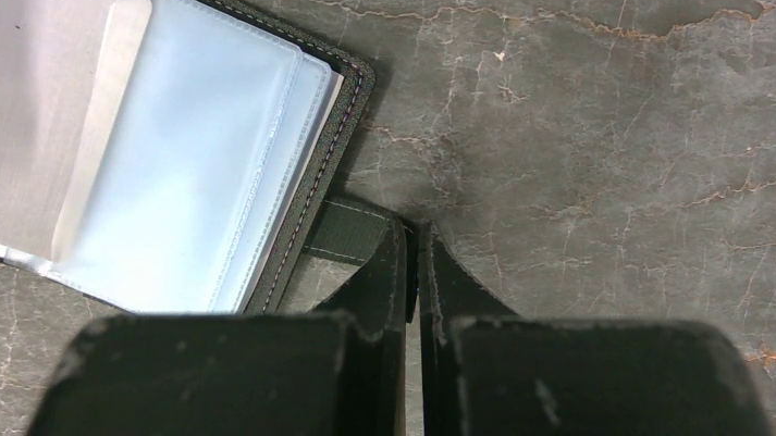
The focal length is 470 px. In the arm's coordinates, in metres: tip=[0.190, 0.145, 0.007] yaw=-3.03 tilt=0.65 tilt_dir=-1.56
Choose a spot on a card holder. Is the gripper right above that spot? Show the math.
Card holder: pixel (193, 196)
Where the gripper would land: (413, 223)
Offset right in the picture ≈ -0.066 m
Offset up in the picture ≈ 0.014 m
Picture right, in the arm's axes = (cos(yaw), sin(yaw)) = (cos(-3.03), sin(-3.03)) = (-0.994, -0.111)
Picture up, in the arm's axes = (-sin(yaw), cos(yaw)) = (0.111, -0.994)
Move = offset right * picture right + offset up * picture up = -0.066 * (-0.994, -0.111) + 0.014 * (0.111, -0.994) = (0.067, -0.007) m
New position = tip + move = (0.190, 0.145) + (0.067, -0.007) = (0.257, 0.138) m
Distance to move = sqrt(0.067^2 + (-0.007)^2) = 0.067 m
Lined up (within 0.02 m)? 0.067 >= 0.02, so no
